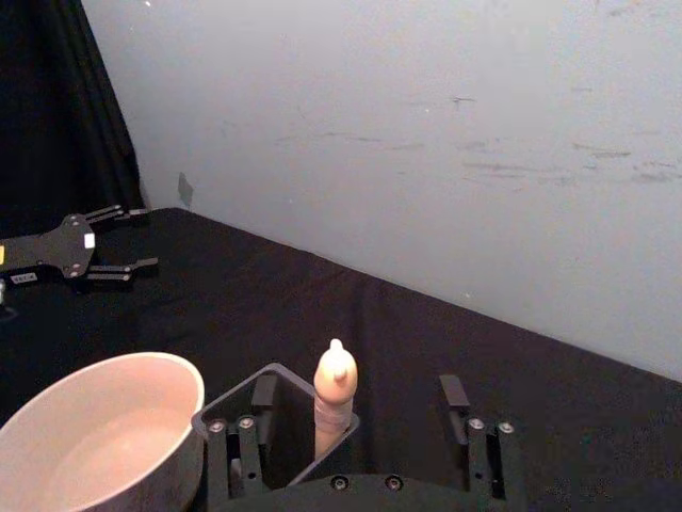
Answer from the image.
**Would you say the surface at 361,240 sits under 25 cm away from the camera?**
No

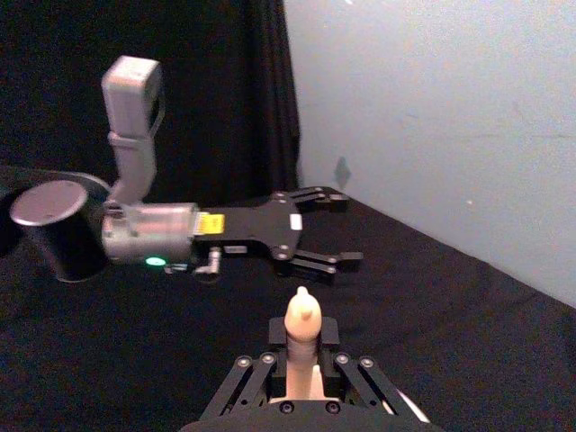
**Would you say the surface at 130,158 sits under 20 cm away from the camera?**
No

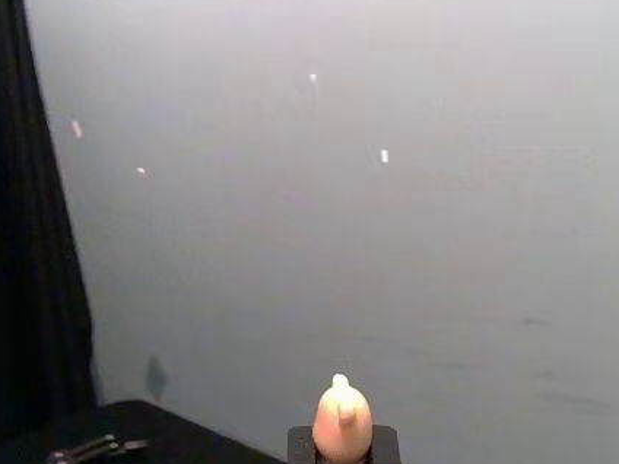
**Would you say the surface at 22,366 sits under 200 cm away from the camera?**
Yes

